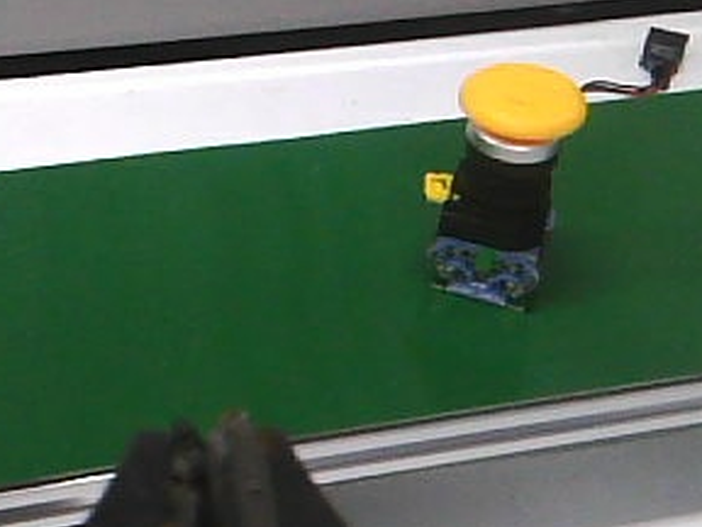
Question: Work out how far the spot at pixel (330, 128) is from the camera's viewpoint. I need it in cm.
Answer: Approximately 60.2 centimetres

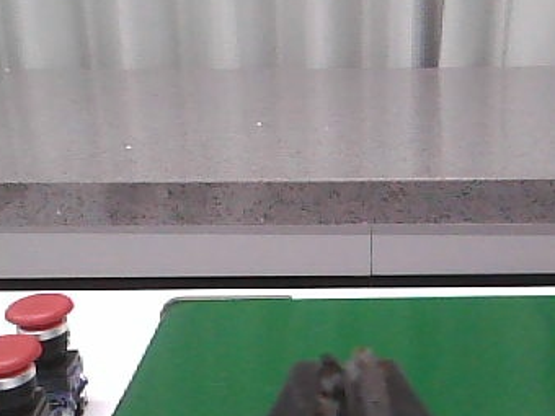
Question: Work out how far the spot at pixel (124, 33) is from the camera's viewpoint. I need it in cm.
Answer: Approximately 117.5 centimetres

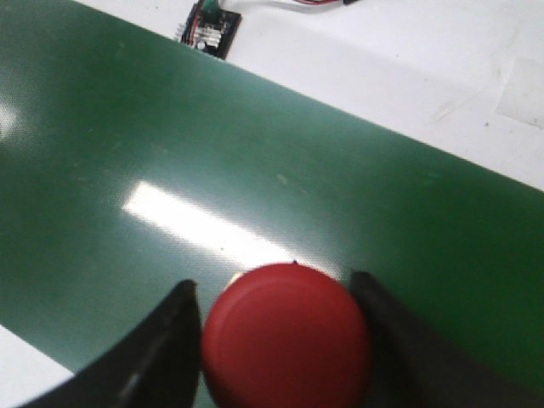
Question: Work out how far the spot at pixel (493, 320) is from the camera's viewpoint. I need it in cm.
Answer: Approximately 15.5 centimetres

